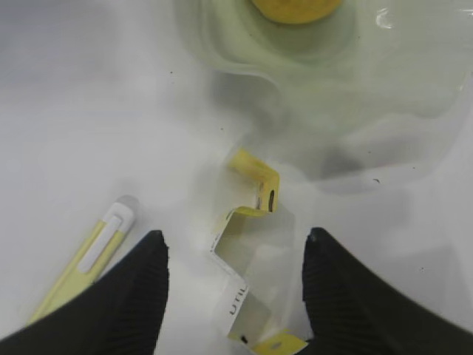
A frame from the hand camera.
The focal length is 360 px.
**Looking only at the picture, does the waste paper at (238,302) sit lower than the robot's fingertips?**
yes

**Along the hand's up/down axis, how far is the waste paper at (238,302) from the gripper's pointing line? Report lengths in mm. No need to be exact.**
78 down

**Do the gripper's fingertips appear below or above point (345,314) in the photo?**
above

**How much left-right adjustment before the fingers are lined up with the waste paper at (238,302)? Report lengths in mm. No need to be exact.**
3 to the right

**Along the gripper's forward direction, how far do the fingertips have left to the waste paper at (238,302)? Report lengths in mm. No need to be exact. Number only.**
50

